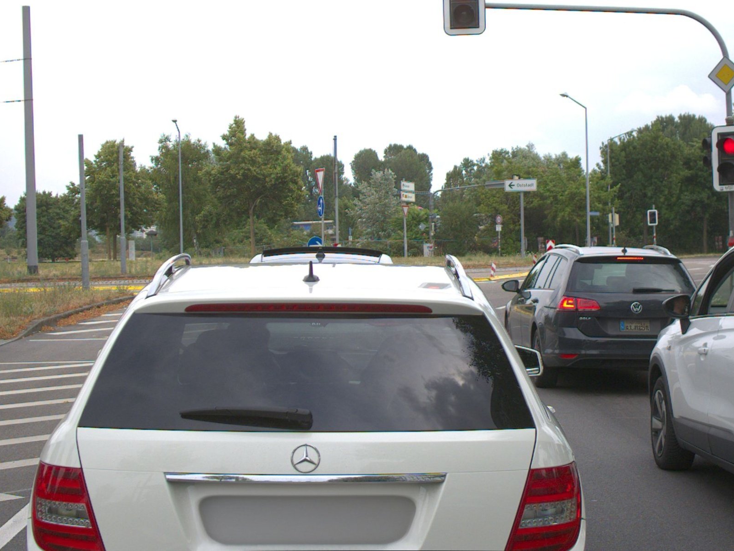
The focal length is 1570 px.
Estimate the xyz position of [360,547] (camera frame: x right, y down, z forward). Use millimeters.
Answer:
(-18, 715, 4162)

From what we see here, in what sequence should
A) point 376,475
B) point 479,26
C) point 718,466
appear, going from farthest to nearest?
point 479,26, point 718,466, point 376,475

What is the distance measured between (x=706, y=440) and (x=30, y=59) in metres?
43.6

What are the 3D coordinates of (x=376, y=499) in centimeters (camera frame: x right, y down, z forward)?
(3, 60, 427)

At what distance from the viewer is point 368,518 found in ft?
14.2

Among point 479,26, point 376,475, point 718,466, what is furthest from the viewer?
point 479,26

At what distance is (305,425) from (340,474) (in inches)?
6.4

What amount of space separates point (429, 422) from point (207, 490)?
2.10 ft

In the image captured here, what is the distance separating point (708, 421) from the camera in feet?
30.5

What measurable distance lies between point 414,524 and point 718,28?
68.3 ft

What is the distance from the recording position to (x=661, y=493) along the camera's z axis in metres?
9.58

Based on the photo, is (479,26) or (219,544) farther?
(479,26)

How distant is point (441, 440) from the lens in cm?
441

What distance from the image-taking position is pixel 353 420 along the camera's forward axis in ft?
14.2

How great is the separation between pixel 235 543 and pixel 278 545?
0.16 meters

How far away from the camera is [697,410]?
964 centimetres

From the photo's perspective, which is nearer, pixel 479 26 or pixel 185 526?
pixel 185 526

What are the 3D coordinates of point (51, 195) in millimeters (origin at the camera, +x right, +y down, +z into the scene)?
(-10122, -2531, 50398)

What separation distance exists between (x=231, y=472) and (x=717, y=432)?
545 centimetres

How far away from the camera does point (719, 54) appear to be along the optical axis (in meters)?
23.9

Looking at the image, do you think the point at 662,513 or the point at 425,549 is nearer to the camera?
the point at 425,549

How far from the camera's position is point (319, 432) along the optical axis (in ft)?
14.2

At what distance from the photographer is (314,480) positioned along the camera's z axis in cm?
422
